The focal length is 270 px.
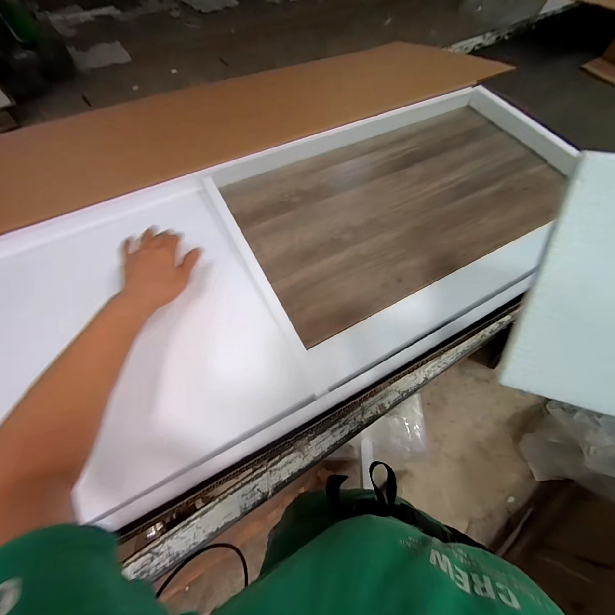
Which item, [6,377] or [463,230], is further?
[463,230]

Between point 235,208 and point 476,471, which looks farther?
point 476,471

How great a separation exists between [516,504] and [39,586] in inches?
66.24

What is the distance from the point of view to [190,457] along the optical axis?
375 mm

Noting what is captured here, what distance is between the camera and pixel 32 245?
497 millimetres

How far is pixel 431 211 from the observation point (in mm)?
598

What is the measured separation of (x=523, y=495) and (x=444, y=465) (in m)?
0.356

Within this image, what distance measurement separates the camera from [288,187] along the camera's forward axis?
24.23 inches

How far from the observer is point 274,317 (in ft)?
1.456

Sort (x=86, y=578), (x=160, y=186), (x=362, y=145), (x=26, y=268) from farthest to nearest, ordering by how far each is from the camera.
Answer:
(x=362, y=145), (x=160, y=186), (x=26, y=268), (x=86, y=578)

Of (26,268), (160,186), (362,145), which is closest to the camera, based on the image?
(26,268)

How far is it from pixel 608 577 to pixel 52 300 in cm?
167.2

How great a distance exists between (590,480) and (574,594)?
1.219ft

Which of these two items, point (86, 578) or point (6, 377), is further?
point (6, 377)

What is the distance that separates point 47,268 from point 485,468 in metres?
1.750

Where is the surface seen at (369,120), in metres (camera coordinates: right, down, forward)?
(0.153, -0.464, 0.677)

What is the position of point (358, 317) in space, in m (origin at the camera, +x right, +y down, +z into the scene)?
(0.088, 0.017, 0.471)

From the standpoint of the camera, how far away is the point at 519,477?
4.181 ft

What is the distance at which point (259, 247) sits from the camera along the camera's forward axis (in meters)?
0.534

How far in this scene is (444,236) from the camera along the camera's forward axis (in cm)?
57.3

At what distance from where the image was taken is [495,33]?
4.508 ft

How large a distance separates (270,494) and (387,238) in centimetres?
52.9

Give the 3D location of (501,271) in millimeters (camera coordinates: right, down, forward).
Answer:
(329, -61, 464)
